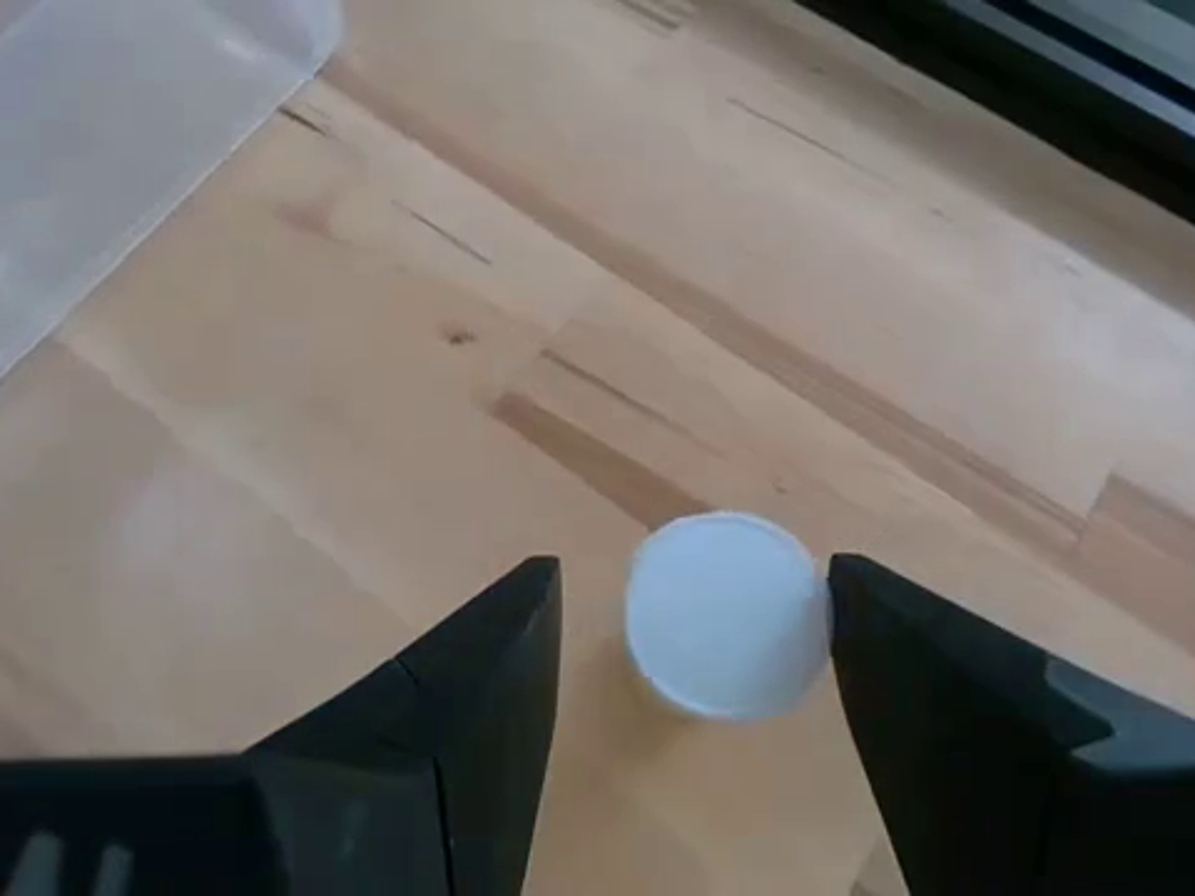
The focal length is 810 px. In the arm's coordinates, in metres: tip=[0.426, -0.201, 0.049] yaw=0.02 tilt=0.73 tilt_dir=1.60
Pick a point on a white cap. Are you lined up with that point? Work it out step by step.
White cap: pixel (725, 618)
Where the gripper would land if lowered straight down: (712, 584)
Gap right in the image ≈ 0.001 m
Gap up in the image ≈ -0.006 m
Image right, in the arm's axes = (cos(yaw), sin(yaw)) = (cos(0.02), sin(0.02)) = (1.000, 0.020)
Image up, in the arm's axes = (-sin(yaw), cos(yaw)) = (-0.020, 1.000)
Move = gap right · image right + gap up · image up = 0.001 · (1.000, 0.020) + (-0.006) · (-0.020, 1.000) = (0.001, -0.006) m
New position = tip + move = (0.426, -0.201) + (0.001, -0.006) = (0.427, -0.207) m
Distance to move = √(0.001² + (-0.006)²) = 0.006 m
Lined up (within 0.02 m)? 0.006 < 0.02, so yes
